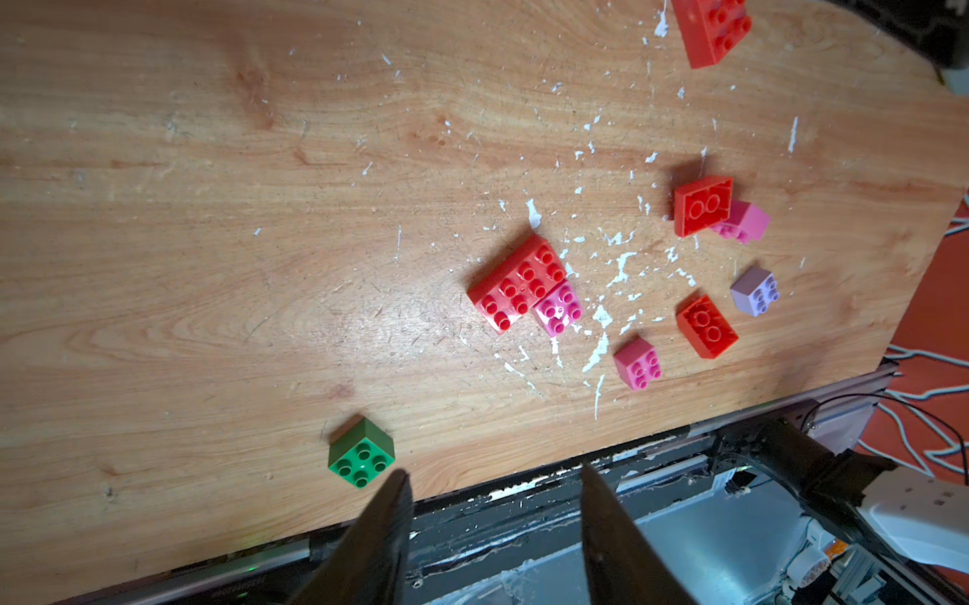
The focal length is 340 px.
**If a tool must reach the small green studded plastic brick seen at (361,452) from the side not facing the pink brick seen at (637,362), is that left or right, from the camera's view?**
Left.

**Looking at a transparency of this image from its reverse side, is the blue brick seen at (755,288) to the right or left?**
Left.

